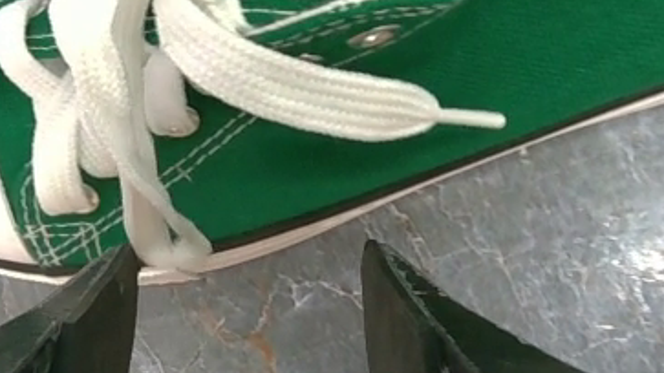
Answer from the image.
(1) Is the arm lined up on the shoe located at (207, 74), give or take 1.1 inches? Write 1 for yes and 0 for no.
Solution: 0
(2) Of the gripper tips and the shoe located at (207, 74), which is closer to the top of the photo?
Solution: the shoe located at (207, 74)
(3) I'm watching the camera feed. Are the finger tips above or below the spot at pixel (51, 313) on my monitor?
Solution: above
